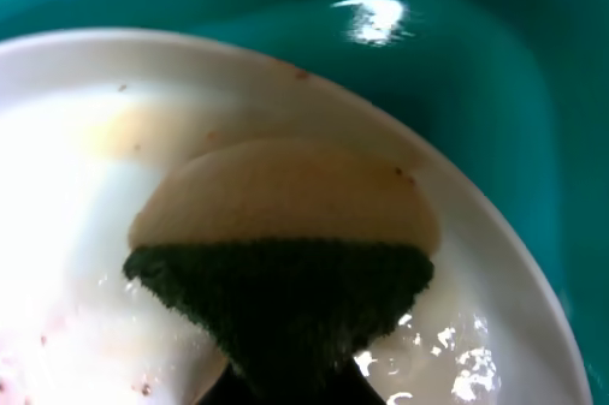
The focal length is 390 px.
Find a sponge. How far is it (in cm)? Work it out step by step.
Position in the image: (285, 232)
Edges: (207, 331), (369, 156)
Size in pixels = √((369 - 207)² + (331 - 156)²) = 238 px
True size ≈ 4.4 cm
Distance = focal length · true size / size in pixels = 390 · 4.4 / 238 = 7.2 cm
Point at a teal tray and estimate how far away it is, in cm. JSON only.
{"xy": [524, 64], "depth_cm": 7.2}
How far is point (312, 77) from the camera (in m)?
0.07
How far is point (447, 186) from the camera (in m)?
0.08
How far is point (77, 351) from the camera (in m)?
0.10
